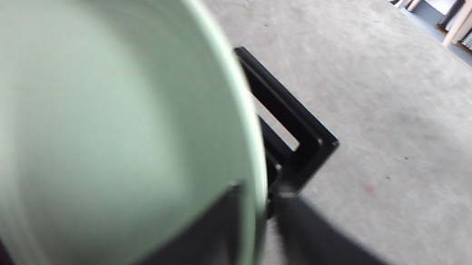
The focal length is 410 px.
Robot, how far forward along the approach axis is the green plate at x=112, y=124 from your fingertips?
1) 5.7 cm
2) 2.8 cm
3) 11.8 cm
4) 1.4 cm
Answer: 2
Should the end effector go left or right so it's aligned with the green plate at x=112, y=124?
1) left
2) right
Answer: 1
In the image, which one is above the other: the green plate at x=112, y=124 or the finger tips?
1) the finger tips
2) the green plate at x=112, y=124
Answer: 2
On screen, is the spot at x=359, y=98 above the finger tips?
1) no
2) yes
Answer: 2
